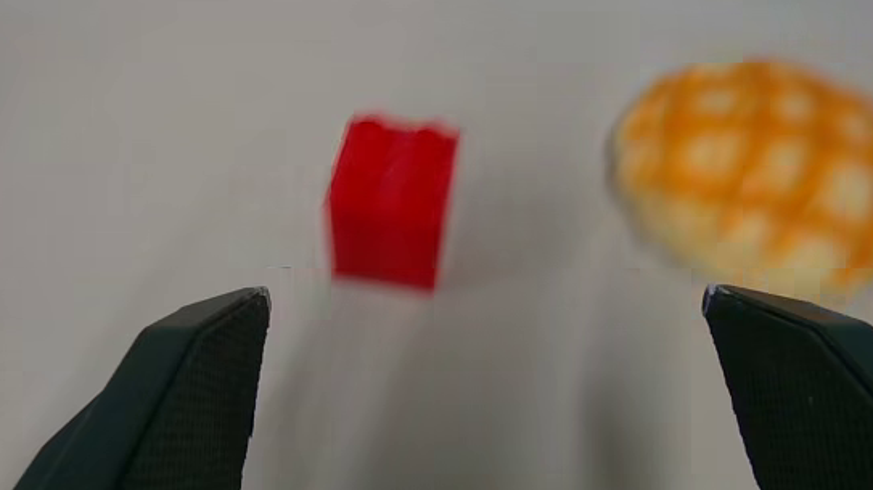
1. Does the red cube near (393, 171) measure less than 0.07 meters from side to side? Format: JSON
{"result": true}
2. Along whichever side is longest, how long is the red cube near (393, 171) (m)? No need to be exact. Format: JSON
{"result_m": 0.05}
3. Range to the red cube near (393, 171) (m)? No need to be exact. Format: JSON
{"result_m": 0.17}
